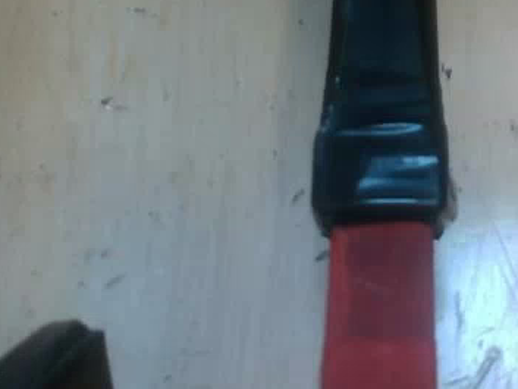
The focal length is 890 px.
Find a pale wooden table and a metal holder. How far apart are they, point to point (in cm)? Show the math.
Pale wooden table: at (110, 90), depth: about 26.8 cm
Metal holder: at (382, 60), depth: about 16.8 cm
Offset across the image: about 8.0 cm
Depth offset = 26.8 - 16.8 = 10.0 cm
Distance = sqrt(offset across the image^2 + depth offset^2) = sqrt(8.0^2 + 10.0^2) = 12.8 cm
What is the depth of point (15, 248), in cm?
25.7
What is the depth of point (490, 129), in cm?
25.5
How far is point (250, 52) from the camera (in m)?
0.267
